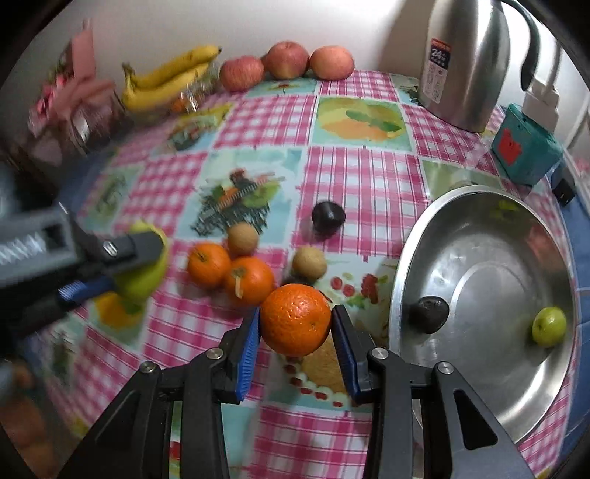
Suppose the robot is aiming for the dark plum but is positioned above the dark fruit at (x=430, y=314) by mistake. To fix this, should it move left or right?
Left.
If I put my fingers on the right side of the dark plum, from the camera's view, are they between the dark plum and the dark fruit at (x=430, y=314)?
Yes.
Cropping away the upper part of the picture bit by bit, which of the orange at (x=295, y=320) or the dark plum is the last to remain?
The orange.
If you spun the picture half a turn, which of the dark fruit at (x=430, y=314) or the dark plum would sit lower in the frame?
The dark plum.
